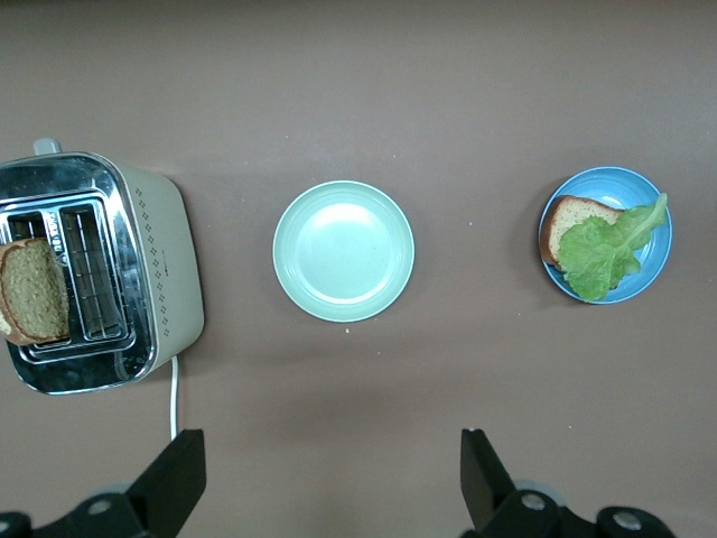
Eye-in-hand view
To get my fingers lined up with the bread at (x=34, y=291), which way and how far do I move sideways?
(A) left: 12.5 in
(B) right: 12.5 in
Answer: (A) left: 12.5 in
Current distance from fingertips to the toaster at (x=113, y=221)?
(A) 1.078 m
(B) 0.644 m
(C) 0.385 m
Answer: (C) 0.385 m
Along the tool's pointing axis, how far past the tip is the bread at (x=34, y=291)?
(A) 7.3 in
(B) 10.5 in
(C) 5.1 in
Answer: (B) 10.5 in
